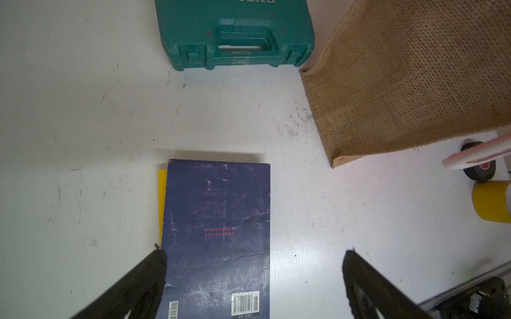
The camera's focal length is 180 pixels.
The side offset from the fingertips to the book located at 215,233 works out to 53 millimetres to the left.
The approach depth from the fingertips to the book located at 215,233 is about 110 millimetres.
